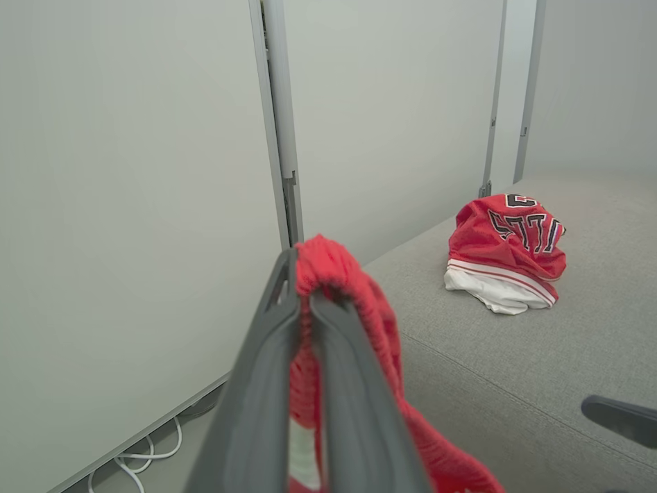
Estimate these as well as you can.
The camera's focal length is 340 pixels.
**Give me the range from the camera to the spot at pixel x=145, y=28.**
Roughly 49.6cm

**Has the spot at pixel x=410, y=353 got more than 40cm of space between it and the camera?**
Yes

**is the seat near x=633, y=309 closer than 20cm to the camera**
No

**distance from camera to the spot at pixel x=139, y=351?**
Roughly 63.0cm

